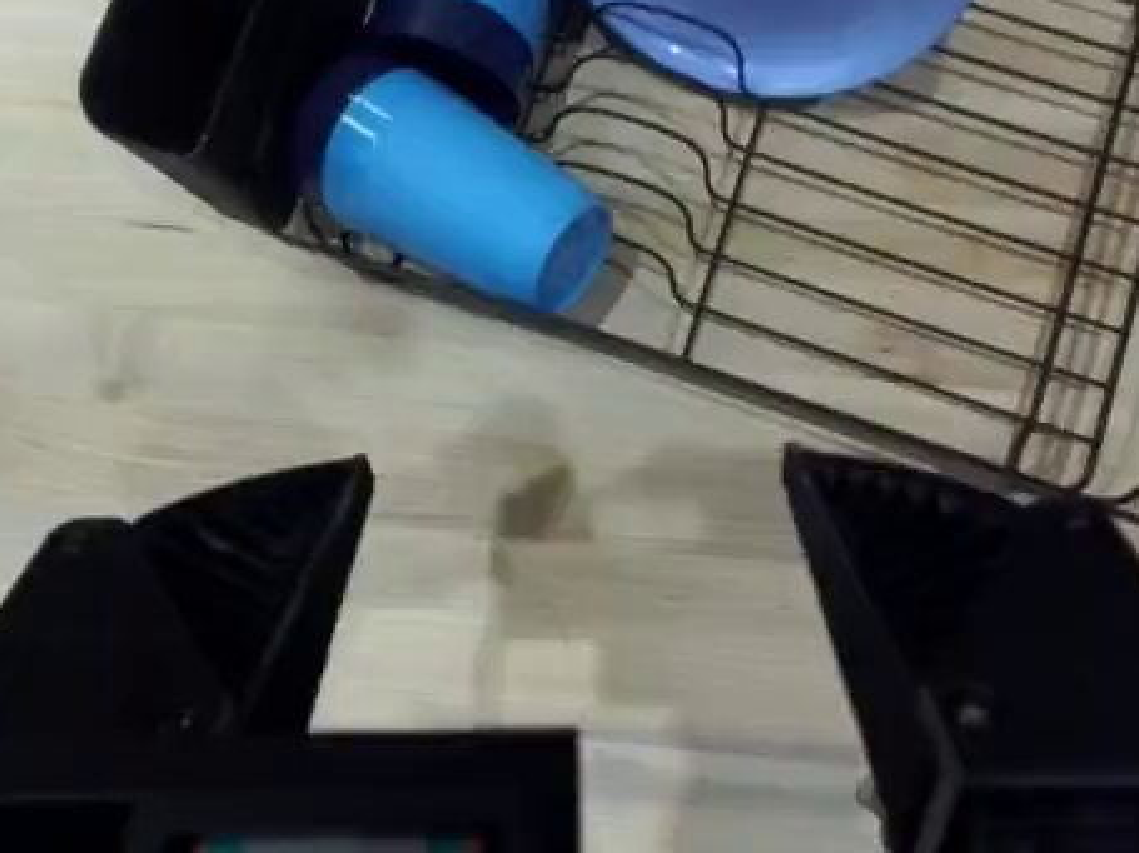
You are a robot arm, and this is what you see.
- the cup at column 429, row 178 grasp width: 2.5 in
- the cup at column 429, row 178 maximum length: 5.2 in
